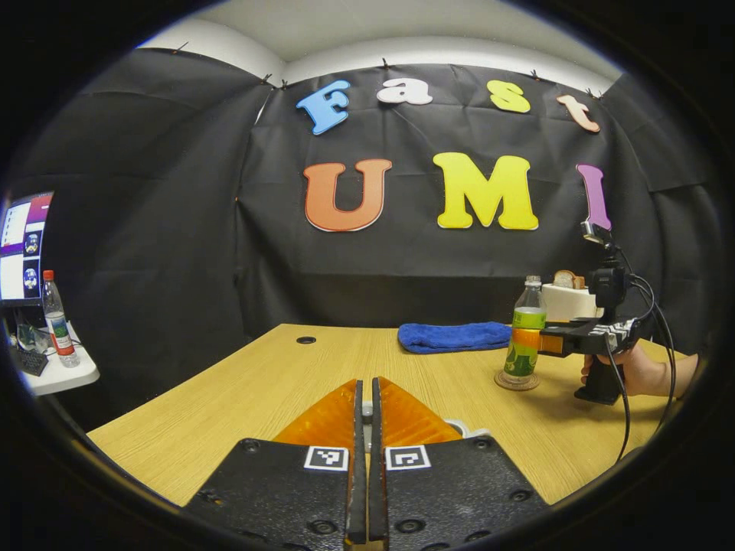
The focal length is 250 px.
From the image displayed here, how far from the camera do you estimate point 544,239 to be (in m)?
0.618

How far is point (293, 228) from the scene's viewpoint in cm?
78.6

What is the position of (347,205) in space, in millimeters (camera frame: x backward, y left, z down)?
(-763, 65, -258)

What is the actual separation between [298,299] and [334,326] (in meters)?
0.158

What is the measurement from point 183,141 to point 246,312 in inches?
31.10

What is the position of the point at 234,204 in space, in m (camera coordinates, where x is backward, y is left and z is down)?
(-0.808, 0.510, -0.312)

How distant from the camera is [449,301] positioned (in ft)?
2.285

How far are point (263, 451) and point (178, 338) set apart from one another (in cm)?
83.0

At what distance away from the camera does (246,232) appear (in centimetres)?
81.9

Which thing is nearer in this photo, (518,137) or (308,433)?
(308,433)

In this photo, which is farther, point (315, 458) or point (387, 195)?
point (387, 195)

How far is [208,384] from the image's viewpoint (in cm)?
32.2

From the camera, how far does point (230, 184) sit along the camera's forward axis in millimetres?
780

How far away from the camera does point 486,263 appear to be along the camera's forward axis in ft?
2.193

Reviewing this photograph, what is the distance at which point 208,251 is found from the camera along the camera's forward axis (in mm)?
726

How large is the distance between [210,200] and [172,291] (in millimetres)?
387

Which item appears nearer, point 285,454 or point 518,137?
point 285,454
